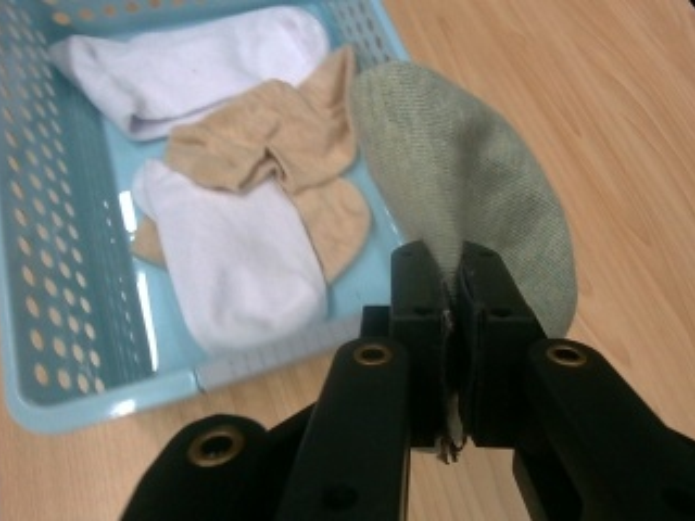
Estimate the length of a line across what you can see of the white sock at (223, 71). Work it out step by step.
Real size ≈ 15.8 cm
Edge pixels: (86, 91), (323, 57)
Apparent size = sqrt((323 - 86)^2 + (91 - 57)^2) = 239 px
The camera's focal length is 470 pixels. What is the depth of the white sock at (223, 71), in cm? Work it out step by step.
Depth = focal length * real size / apparent size = 470 * 15.8 / 239 = 31.1 cm
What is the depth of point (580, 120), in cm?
37.1
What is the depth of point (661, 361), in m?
0.303
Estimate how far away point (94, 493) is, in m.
0.236
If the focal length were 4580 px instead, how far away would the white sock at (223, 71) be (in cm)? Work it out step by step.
Depth = focal length * real size / apparent size = 4580 * 15.8 / 239 = 302.8 cm
